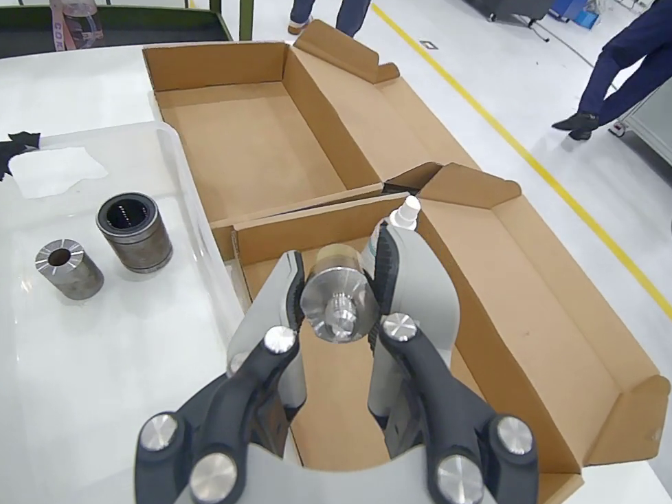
Is the dark ringed bearing sleeve @ (134, 234) narrow enough to fit between the fingers when they open to 4 cm? Reply YES or NO.

NO

Which way does the pink bottle @ (71, 0) have to go in the picture to reach the dark ringed bearing sleeve @ (134, 234)? Up or down?

down

To get to the smaller grey slotted collet @ (69, 268), which way along the depth axis does the pink bottle @ (71, 0) move, closer to the camera or farther from it?

closer

Down or up in the picture: which way must the pink bottle @ (71, 0) go to end up at the smaller grey slotted collet @ (69, 268)?

down

The pink bottle @ (71, 0) is the target. Does the dark ringed bearing sleeve @ (134, 234) need to go farther from the camera or closer to it to reach it? Answer with one word.

farther

Is the smaller grey slotted collet @ (69, 268) wider than 8.8 cm in width? Reply YES or NO.

NO

